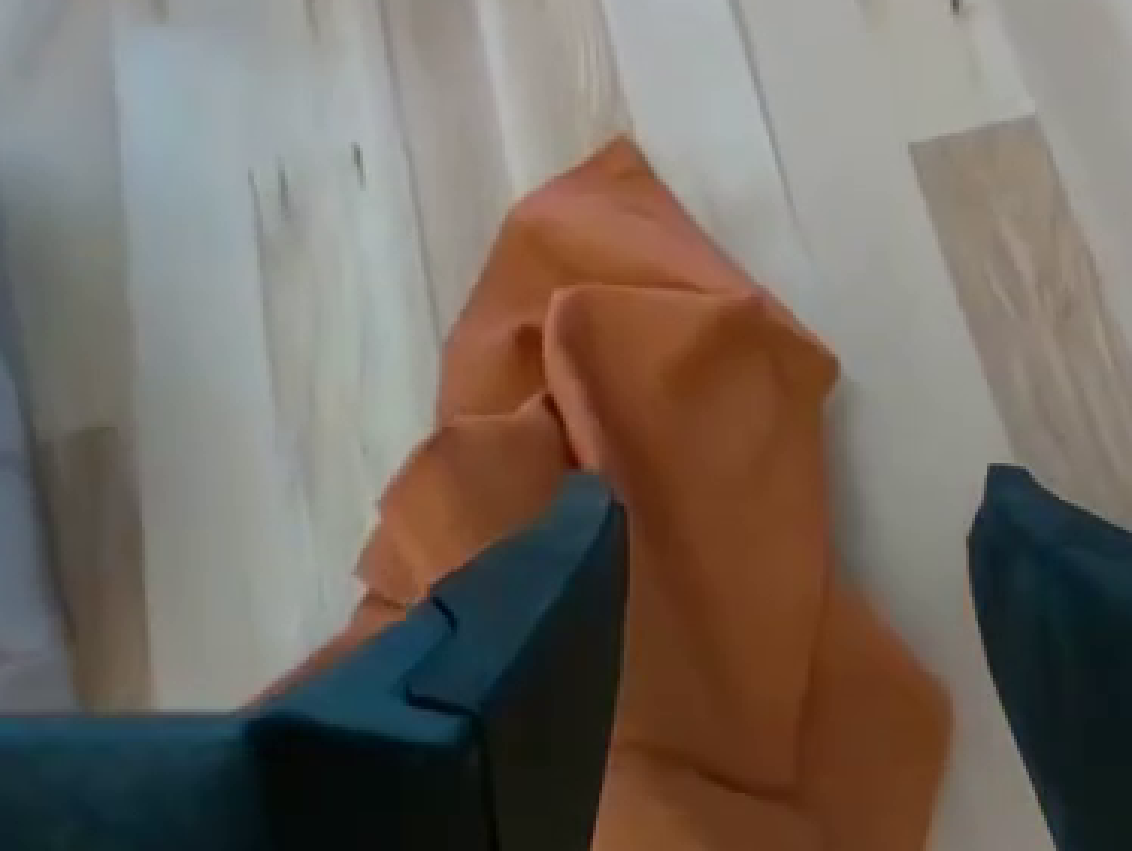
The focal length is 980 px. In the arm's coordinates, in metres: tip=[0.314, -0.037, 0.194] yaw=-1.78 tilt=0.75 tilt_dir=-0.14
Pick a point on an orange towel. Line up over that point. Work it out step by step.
Orange towel: at (631, 370)
Where the gripper would land: (791, 654)
Error right in the image ~ -0.035 m
Error up in the image ~ 0.061 m
Image right, in the arm's axes = (cos(yaw), sin(yaw)) = (cos(-1.78), sin(-1.78)) = (-0.208, -0.978)
Image up, in the arm's axes = (-sin(yaw), cos(yaw)) = (0.978, -0.208)
Move = error right * image right + error up * image up = -0.035 * (-0.208, -0.978) + 0.061 * (0.978, -0.208) = (0.067, 0.022) m
New position = tip + move = (0.314, -0.037) + (0.067, 0.022) = (0.381, -0.015) m
Length of the move = sqrt(0.067**2 + 0.022**2) = 0.071 m
Lined up to begin with (within 0.02 m)? 0.071 >= 0.02, so no
